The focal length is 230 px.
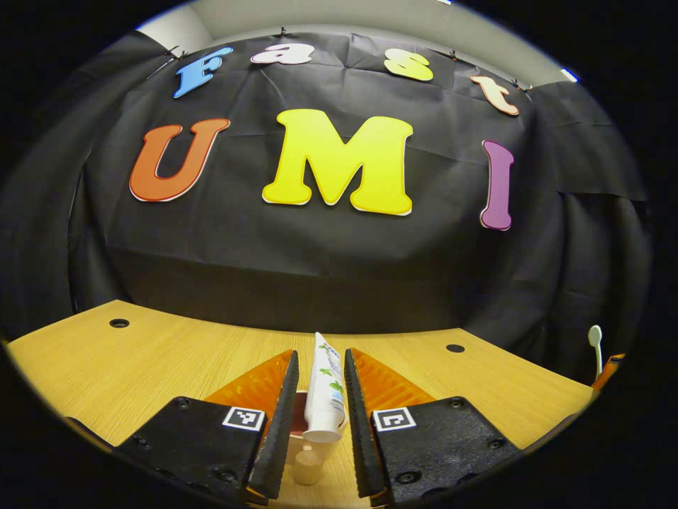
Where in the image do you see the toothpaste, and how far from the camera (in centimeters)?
(325, 385), 10.4 centimeters

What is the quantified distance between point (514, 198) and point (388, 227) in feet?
1.460

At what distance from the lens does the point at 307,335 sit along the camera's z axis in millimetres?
501

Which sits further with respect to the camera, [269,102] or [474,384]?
[269,102]

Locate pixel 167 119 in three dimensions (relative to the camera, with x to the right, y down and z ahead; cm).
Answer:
(-50.0, -47.1, 40.8)

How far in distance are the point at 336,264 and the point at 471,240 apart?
0.377 meters

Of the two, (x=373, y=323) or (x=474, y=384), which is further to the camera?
(x=373, y=323)

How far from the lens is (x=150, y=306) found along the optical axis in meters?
0.427

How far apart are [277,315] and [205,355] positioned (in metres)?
0.205

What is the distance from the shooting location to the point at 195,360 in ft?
0.953

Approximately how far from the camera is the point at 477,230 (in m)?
0.537

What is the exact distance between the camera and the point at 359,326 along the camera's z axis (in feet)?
1.744

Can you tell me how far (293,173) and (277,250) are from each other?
203 mm

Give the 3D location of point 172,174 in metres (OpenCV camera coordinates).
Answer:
(-0.411, -0.235, 0.420)

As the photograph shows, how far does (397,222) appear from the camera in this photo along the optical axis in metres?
0.513

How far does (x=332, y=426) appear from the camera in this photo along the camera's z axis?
78 mm

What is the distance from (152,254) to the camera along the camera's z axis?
405 mm
